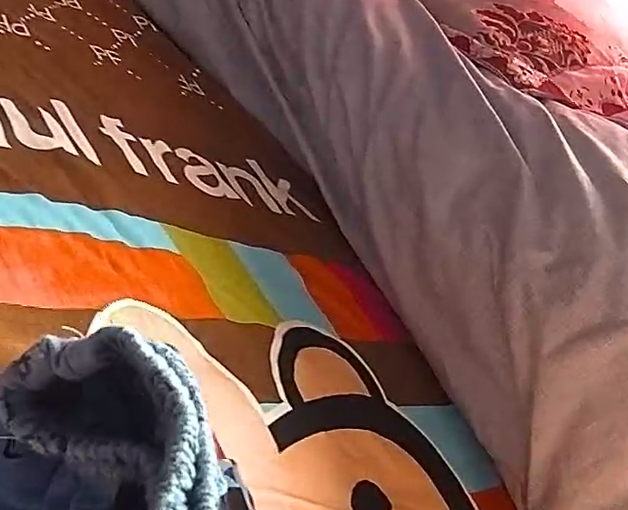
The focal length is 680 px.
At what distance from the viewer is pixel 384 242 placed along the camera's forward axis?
598 mm

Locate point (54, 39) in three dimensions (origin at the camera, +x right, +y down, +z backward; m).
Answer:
(-0.228, -0.204, -0.565)

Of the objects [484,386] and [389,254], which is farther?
[389,254]

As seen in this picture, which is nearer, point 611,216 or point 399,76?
point 611,216

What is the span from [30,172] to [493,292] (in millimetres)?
349

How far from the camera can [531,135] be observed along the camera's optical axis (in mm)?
532

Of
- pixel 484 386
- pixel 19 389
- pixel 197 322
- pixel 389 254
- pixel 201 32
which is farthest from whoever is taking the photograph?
pixel 201 32

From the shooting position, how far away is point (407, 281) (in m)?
0.585

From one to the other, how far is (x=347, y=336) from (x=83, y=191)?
9.40 inches

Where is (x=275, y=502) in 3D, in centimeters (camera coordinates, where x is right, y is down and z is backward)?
(-1.9, 13.7, -35.9)

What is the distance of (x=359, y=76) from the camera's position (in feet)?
2.042

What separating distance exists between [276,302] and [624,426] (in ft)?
0.899

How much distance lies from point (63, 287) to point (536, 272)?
1.085ft

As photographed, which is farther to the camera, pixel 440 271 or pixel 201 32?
pixel 201 32

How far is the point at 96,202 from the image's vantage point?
43.8cm

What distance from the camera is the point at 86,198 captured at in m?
0.433

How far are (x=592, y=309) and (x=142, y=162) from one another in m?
0.355

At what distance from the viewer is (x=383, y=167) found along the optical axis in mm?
593

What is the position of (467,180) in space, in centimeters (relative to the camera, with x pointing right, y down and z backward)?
(12.6, -6.1, -53.9)

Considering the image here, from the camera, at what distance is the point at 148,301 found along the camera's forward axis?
0.406 metres

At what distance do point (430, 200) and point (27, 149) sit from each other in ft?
1.046

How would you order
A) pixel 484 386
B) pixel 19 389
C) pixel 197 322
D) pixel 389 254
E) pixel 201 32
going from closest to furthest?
pixel 19 389 → pixel 197 322 → pixel 484 386 → pixel 389 254 → pixel 201 32

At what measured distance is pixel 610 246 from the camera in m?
0.462
